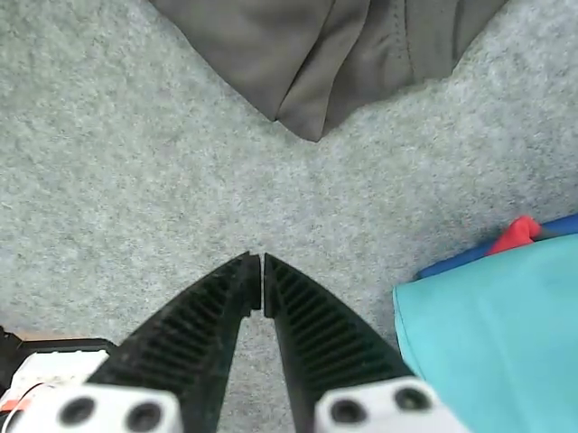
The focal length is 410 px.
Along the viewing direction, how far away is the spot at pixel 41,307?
246 millimeters

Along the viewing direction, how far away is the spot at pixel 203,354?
90 millimeters

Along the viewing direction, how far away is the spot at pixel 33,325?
253 millimeters

